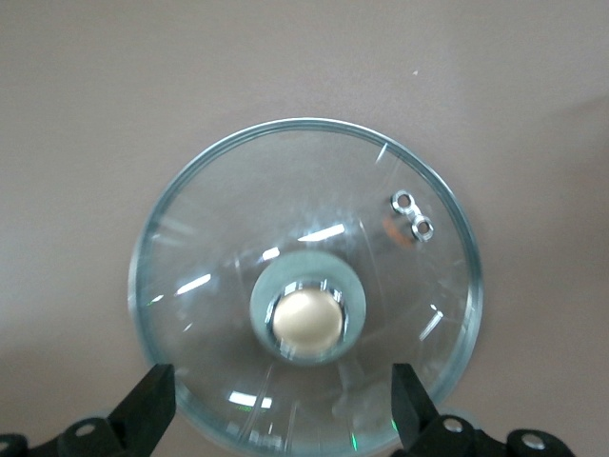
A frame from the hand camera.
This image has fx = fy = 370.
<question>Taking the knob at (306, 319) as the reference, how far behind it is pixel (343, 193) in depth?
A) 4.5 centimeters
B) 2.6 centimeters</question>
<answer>A</answer>
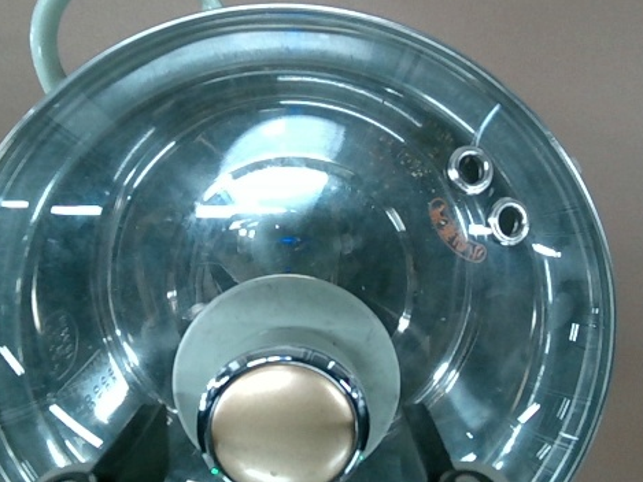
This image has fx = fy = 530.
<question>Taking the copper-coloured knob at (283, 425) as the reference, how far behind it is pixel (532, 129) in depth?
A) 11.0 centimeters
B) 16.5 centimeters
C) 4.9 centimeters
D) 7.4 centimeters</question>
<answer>C</answer>
